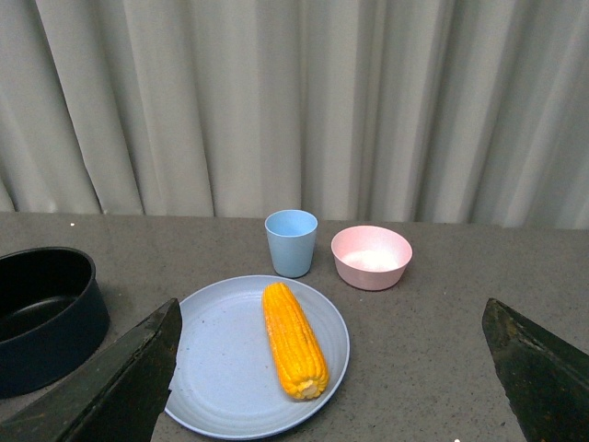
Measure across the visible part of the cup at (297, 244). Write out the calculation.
True size: about 6.7 cm
Endpoints: (269, 244), (315, 244)
Apparent size = 315 - 269 = 46 px
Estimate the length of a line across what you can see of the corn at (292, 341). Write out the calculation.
True size: about 5.0 cm
Endpoints: (271, 348), (315, 334)
Apparent size = sqrt((315 - 271)^2 + (348 - 334)^2) = 46 px
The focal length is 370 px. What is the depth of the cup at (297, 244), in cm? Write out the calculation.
Distance from the camera = focal length * true size / apparent size = 370 * 6.7 / 46 = 53.9 cm
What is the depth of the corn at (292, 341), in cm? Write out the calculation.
Distance from the camera = focal length * true size / apparent size = 370 * 5.0 / 46 = 40.2 cm
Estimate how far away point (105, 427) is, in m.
0.07
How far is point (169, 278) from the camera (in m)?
0.56
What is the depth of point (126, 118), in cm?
65.0
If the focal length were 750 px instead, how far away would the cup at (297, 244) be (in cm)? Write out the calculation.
Distance from the camera = focal length * true size / apparent size = 750 * 6.7 / 46 = 109.2 cm
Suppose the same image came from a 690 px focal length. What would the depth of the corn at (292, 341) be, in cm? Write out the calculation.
Distance from the camera = focal length * true size / apparent size = 690 * 5.0 / 46 = 75.0 cm
